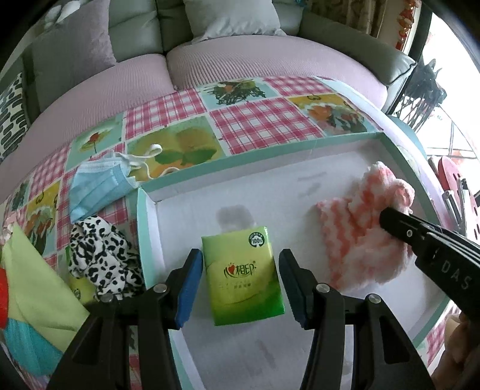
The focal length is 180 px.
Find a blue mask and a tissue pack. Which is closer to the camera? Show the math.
Blue mask: at (96, 189), depth ~ 14.1 cm
Tissue pack: at (243, 276), depth ~ 11.1 cm
Compare the depths: 11.1 < 14.1
Closer to the camera: tissue pack
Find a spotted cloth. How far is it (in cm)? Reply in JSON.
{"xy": [102, 255], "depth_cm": 9.7}
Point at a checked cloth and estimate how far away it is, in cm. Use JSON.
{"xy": [264, 120], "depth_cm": 22.0}
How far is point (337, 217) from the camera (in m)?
0.146
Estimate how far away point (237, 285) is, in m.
0.109
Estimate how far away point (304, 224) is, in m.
0.151
